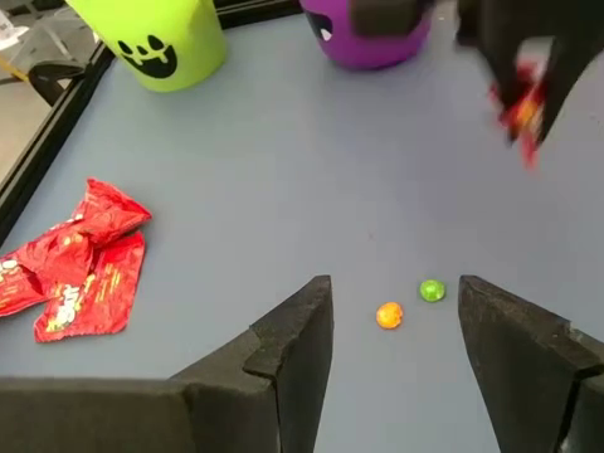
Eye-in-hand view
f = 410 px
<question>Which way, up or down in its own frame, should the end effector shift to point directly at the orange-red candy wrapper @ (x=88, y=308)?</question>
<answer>Down</answer>
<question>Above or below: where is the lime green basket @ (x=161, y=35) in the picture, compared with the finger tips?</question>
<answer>Above</answer>
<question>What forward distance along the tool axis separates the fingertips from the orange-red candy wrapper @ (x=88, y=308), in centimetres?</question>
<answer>Approx. 16.2 cm</answer>
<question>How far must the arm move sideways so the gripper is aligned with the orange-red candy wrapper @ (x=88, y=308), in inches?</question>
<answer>8.2 in to the left</answer>
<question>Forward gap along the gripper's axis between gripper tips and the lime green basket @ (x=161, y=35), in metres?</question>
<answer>Approx. 0.355 m</answer>
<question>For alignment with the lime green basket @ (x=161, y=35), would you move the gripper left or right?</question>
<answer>Left</answer>
